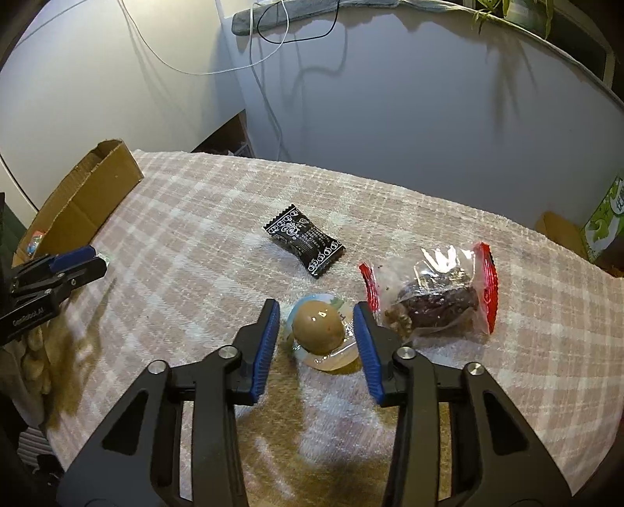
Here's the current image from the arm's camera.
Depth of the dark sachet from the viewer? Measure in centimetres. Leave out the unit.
16.1
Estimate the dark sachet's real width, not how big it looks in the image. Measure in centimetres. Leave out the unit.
2.3
